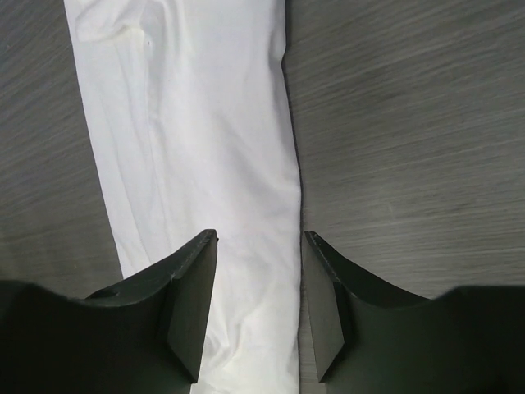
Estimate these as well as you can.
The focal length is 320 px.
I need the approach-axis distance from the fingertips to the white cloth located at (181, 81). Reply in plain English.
14.5 cm in the pointing direction.
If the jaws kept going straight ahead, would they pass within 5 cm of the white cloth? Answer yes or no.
no
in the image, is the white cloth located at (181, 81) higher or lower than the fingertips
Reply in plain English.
In the image, the white cloth located at (181, 81) appears higher than the fingertips.
